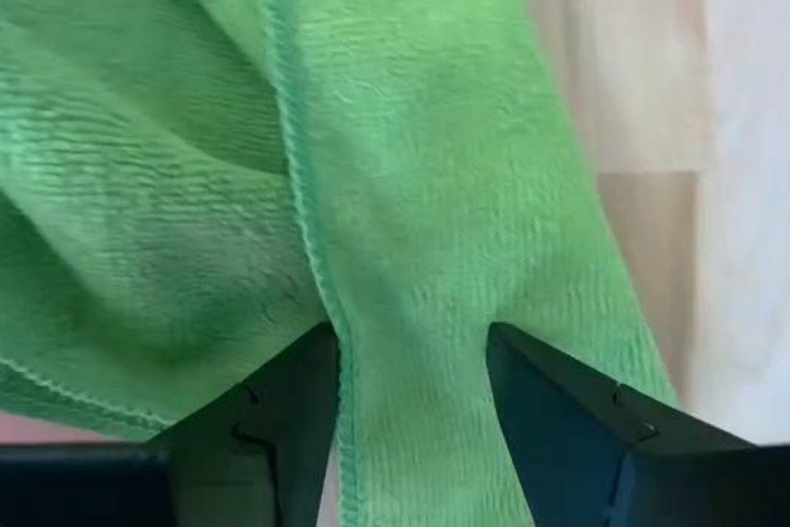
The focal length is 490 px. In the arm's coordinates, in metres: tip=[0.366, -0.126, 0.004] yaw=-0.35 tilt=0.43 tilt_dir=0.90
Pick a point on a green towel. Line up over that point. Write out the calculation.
Green towel: at (212, 167)
Spot straight below the gripper: (418, 345)
Error right in the picture ≈ -0.046 m
Error up in the picture ≈ 0.039 m
Picture right, in the arm's axes = (cos(yaw), sin(yaw)) = (cos(-0.35), sin(-0.35)) = (0.939, -0.343)
Picture up, in the arm's axes = (-sin(yaw), cos(yaw)) = (0.343, 0.939)
Move = error right · picture right + error up · picture up = -0.046 · (0.939, -0.343) + 0.039 · (0.343, 0.939) = (-0.030, 0.052) m
Target = tip + move = (0.366, -0.126) + (-0.030, 0.052) = (0.336, -0.074) m
Length of the move = √((-0.030)² + 0.052²) = 0.060 m
Lined up already (within 0.02 m)? 0.060 ≥ 0.02, so no
